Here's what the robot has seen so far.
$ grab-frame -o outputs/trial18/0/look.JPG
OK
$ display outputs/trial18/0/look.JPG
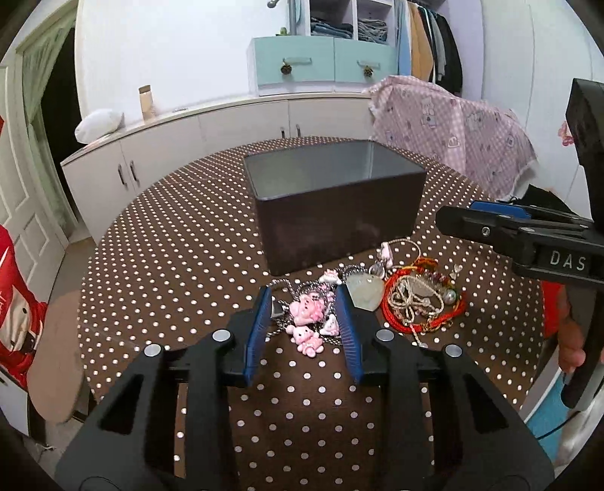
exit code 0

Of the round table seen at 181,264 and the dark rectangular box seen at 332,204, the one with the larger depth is the round table.
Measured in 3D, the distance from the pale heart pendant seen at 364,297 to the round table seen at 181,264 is 155 mm.
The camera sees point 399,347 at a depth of 67 mm.
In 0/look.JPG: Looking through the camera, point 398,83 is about 882 mm away.
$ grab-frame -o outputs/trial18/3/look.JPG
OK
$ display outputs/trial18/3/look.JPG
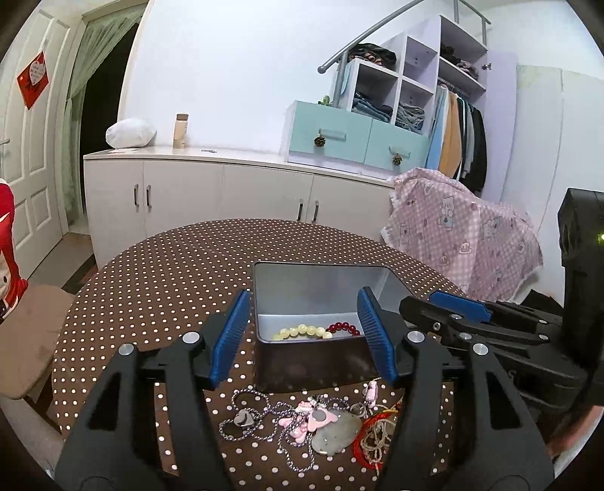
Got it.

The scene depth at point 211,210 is 937 mm.
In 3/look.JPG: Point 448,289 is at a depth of 331 mm.
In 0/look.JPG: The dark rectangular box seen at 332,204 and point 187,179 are 286 mm apart.
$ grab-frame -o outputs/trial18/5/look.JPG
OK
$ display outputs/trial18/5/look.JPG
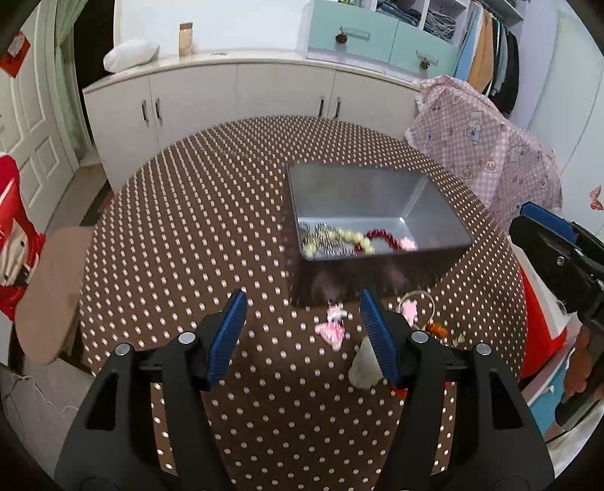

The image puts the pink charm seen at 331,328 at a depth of 159 mm.
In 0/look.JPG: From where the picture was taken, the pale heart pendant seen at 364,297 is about 147 mm away.
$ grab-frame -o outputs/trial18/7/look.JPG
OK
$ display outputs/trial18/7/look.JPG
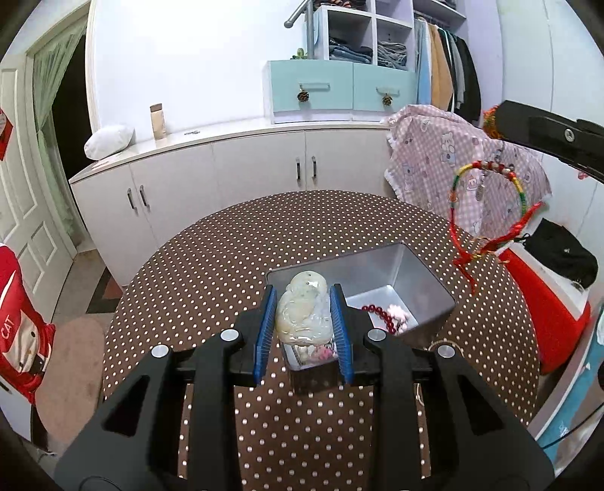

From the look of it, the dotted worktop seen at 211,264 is 299 mm from the camera.
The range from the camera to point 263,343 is 78 mm.
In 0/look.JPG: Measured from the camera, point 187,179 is 338 mm away.
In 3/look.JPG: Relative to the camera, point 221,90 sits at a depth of 1114 mm.
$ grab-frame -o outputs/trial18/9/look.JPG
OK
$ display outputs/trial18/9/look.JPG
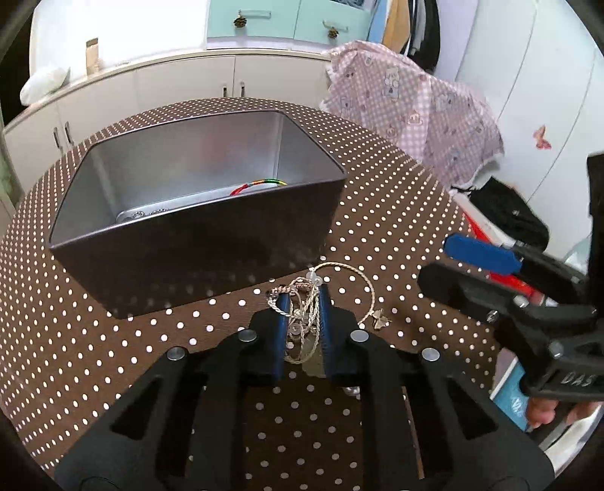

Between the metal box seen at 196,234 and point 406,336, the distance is 130 mm.
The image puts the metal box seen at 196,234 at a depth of 84 mm.
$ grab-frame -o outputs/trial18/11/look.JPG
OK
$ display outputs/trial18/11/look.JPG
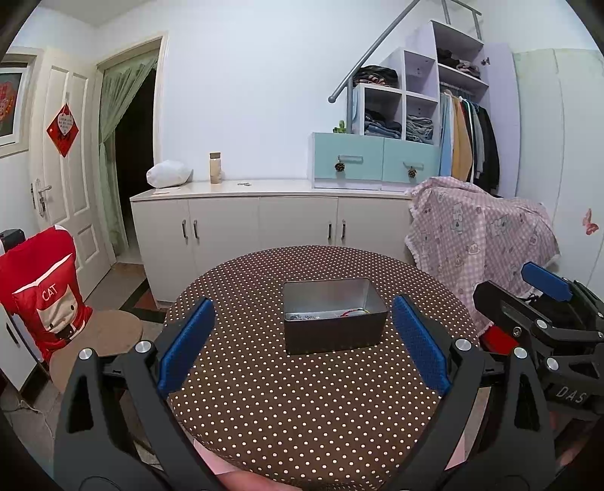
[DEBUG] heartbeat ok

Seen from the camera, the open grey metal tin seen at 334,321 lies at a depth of 280 mm.
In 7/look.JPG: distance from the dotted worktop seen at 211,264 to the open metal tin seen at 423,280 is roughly 259 mm
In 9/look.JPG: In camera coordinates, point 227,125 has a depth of 143 mm.
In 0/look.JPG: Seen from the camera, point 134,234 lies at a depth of 225 mm.
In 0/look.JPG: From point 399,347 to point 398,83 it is 1189 mm.
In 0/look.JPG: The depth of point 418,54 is 827 mm.
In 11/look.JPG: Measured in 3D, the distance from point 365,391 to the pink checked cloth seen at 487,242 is 815 mm.
